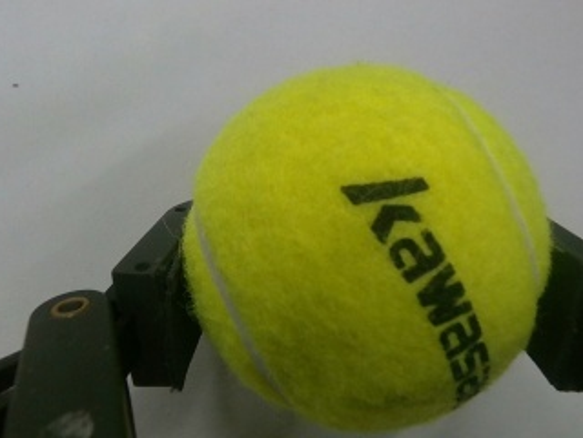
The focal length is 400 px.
For this image, is the camera closer to the tennis ball seen at (367,247) or not, when compared with point (571,174)?
Yep

Looking at this photo, is point (81,327) farther from the camera than point (507,55)?
Nope

depth check: point (563,365) beyond point (480,115)?
Yep

Which is closest to the camera between point (219,376) and point (128,19)?
Point (219,376)

Estimate the true distance between the tennis ball seen at (367,247) and point (571,174).
About 14.1 cm

